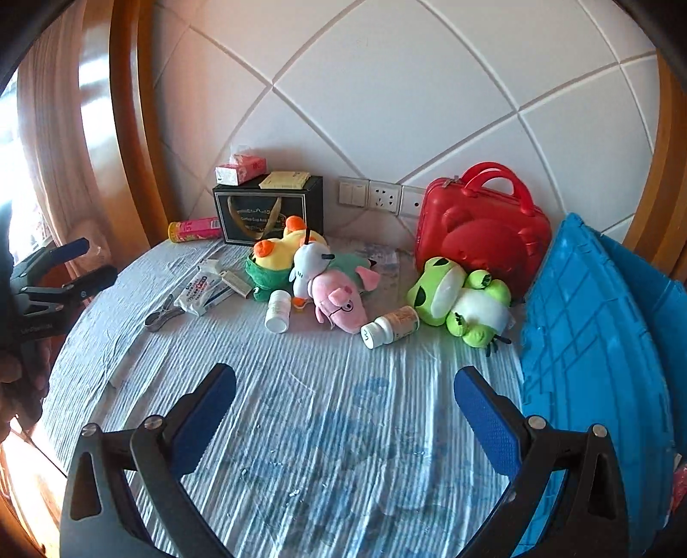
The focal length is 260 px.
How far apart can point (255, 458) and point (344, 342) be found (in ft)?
0.865

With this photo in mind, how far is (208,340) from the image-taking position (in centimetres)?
47.8

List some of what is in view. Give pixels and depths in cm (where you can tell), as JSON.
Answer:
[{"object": "packet", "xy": [204, 289], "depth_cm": 53.2}, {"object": "pig", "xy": [339, 300], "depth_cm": 45.4}, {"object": "frog", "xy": [462, 302], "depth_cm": 46.6}, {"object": "crate", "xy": [593, 356]}, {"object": "metal clip", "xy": [163, 315], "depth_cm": 49.6}]

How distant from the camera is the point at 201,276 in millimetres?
550

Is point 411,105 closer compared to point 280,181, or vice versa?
point 411,105

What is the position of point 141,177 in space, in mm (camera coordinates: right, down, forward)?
(-700, -397, 653)

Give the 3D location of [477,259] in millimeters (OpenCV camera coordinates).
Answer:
(278, -66, 491)

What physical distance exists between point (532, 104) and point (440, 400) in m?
0.666

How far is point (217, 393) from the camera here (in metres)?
0.090

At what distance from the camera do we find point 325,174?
2.135ft

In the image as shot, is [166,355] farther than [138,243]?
No

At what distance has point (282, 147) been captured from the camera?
0.621m

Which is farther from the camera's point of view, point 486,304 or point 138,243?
point 138,243

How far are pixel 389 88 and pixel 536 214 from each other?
0.423m

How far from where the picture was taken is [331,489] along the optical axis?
0.969 ft

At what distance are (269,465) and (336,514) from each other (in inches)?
4.85

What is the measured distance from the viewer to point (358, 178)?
0.634 meters

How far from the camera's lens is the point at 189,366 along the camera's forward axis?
43.0cm
